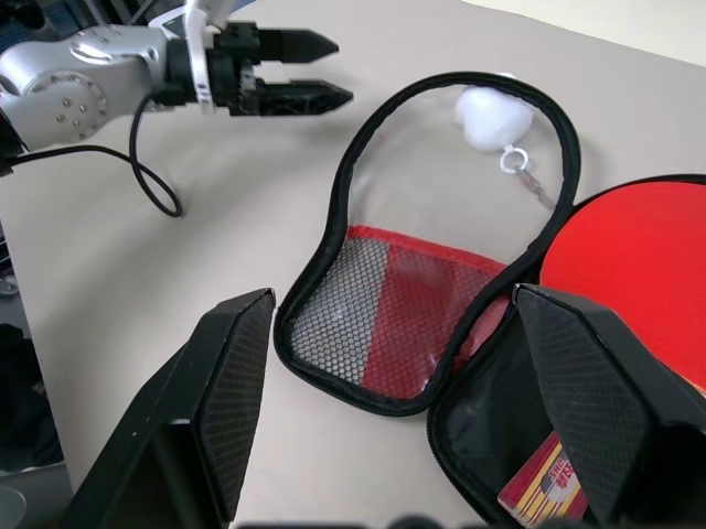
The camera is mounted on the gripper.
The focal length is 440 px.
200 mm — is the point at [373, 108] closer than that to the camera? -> Nope.
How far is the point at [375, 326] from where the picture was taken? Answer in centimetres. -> 28.8 cm.
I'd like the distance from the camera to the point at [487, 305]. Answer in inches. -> 10.6 in.
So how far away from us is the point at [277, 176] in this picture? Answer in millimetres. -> 394 mm.
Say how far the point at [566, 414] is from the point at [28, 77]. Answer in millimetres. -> 332 mm.
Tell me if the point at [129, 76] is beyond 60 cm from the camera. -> Nope.
